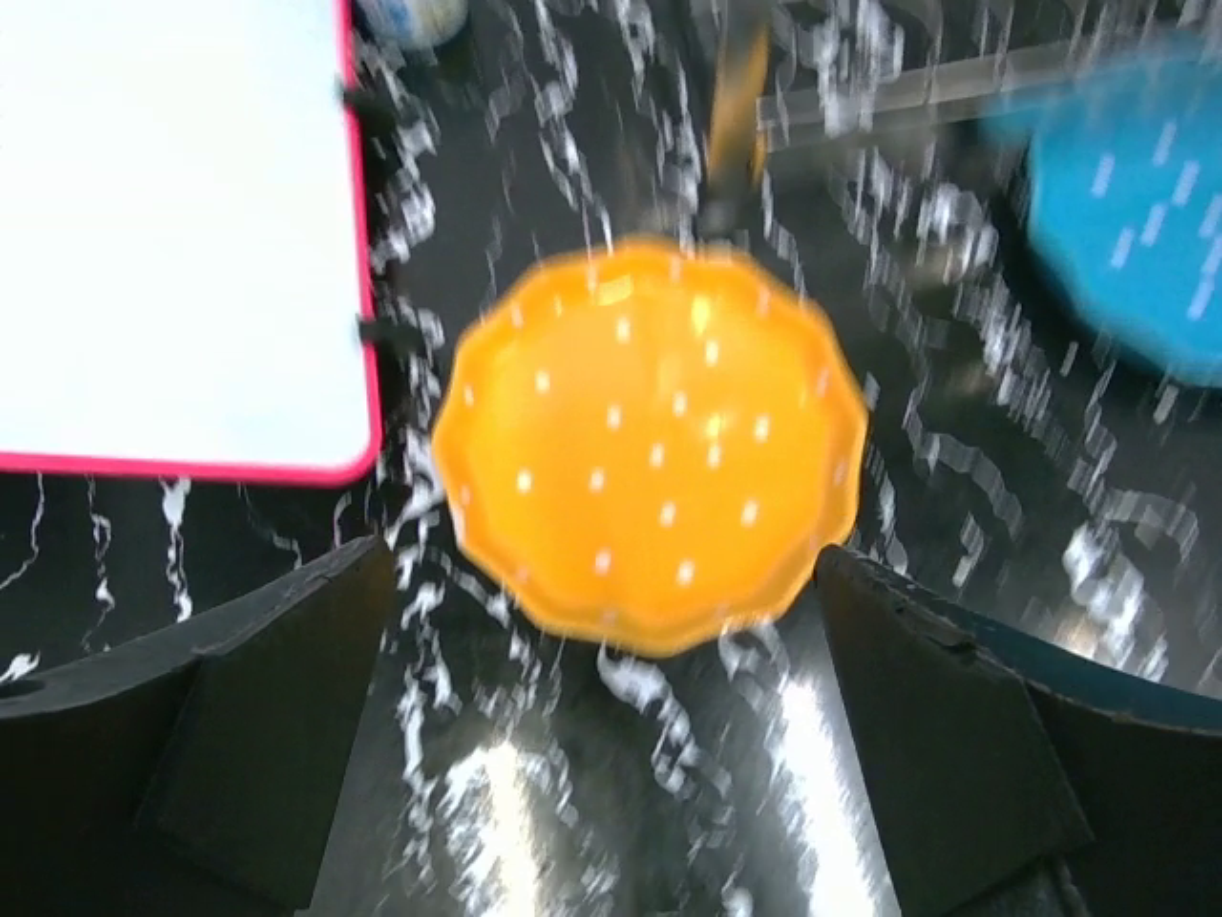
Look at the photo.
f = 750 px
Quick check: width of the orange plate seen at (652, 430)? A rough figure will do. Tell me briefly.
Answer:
Approximately 19 cm.
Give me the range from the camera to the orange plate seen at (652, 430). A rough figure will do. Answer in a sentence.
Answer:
I'd say 35 cm.
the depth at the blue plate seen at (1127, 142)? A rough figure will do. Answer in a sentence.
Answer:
The blue plate seen at (1127, 142) sits about 39 cm away.
